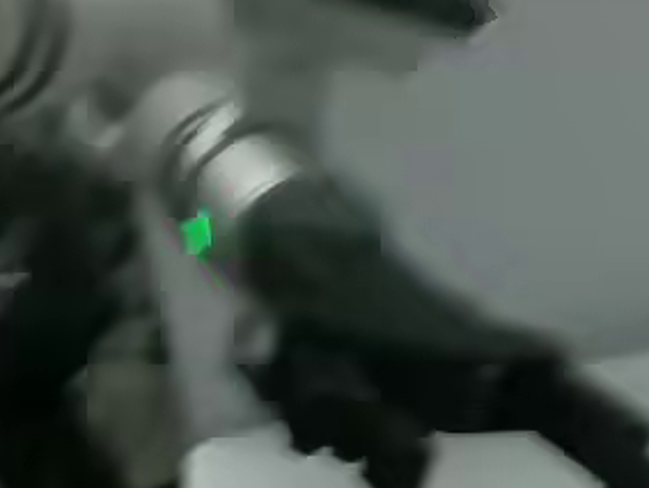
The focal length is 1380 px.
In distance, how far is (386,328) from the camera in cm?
44.3

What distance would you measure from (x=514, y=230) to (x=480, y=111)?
0.08m

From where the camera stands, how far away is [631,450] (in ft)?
1.43

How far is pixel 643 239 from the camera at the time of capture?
93.4 cm

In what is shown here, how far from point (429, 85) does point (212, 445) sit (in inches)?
10.85

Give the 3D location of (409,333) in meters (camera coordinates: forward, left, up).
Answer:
(0.442, -0.027, -0.029)

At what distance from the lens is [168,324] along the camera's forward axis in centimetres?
85.5

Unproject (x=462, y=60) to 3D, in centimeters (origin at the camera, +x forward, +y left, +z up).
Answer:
(91.5, -9.0, 12.0)

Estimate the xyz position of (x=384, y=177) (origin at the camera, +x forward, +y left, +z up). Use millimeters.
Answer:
(931, -40, 45)

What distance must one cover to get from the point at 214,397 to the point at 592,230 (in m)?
0.28

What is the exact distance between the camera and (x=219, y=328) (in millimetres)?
851

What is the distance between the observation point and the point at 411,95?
0.92m

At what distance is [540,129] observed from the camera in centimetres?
92.2

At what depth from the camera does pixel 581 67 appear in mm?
913

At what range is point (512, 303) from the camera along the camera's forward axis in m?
0.95
